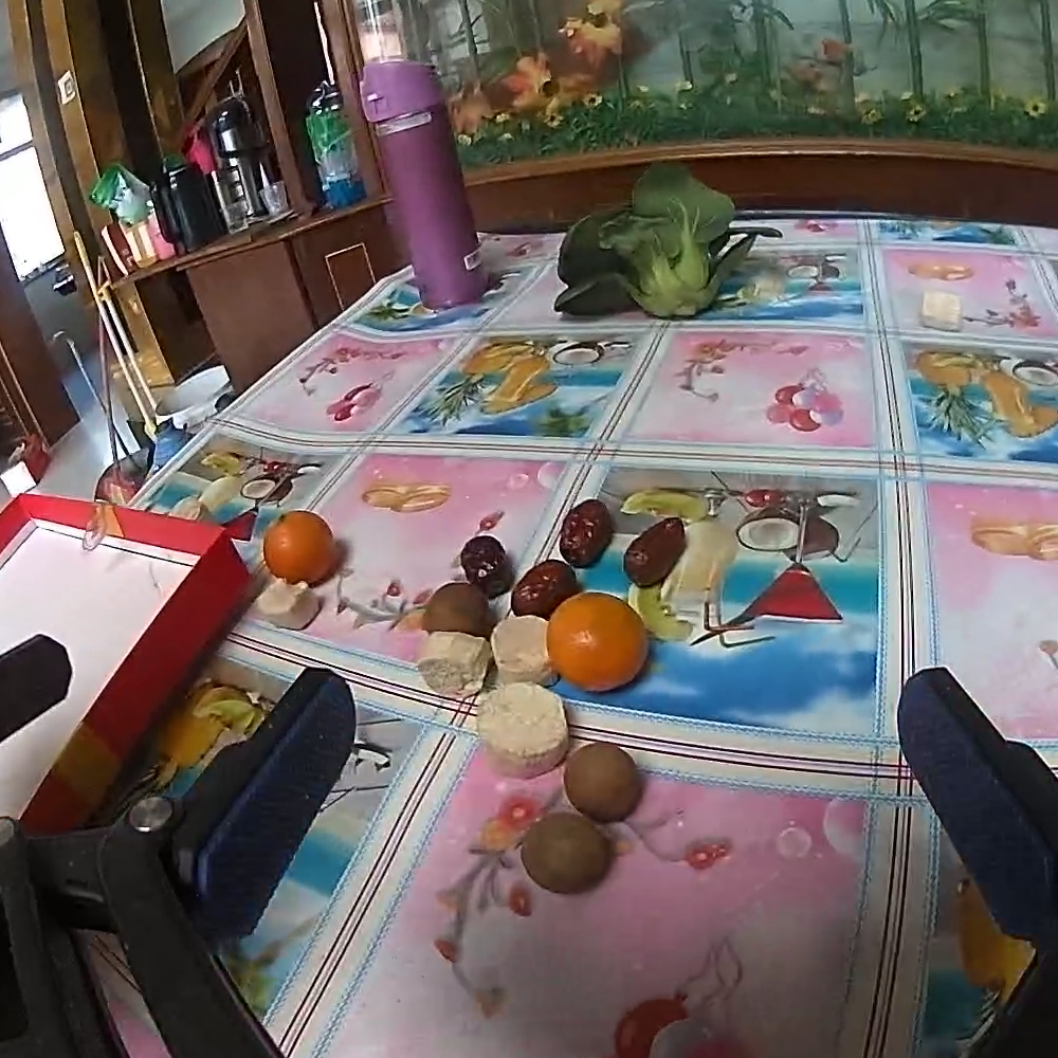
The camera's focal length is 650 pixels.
Query: Give your best guess for how wide the orange at (595,638) is.
Result: 0.032 meters
Query: Can you tell how far the purple bottle at (431,218) is from the camera?
Result: 0.494 meters
Query: how far away is the orange at (595,638) from the purple bottle at (431,218)
Result: 0.427 meters
Query: Which of the orange at (595,638) and the round brown fruit at (601,777) is at the front, depth-wise?
Result: the round brown fruit
